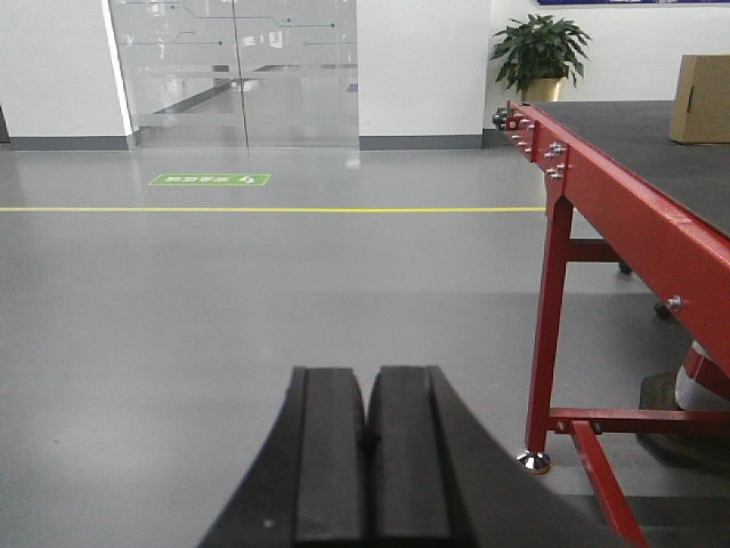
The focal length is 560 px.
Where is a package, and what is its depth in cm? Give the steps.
Location: (702, 96)
Opposite edges: (699, 55), (699, 143)
Apparent size = 143 − 55 = 88 px
Actual size ≈ 17.1 cm
Distance = focal length × actual size / apparent size = 560 × 17.1 / 88 = 108.8 cm
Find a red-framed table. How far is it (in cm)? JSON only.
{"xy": [616, 194], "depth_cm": 85.9}
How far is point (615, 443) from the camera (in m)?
1.409
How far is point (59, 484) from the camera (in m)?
1.309
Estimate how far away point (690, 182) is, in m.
0.841
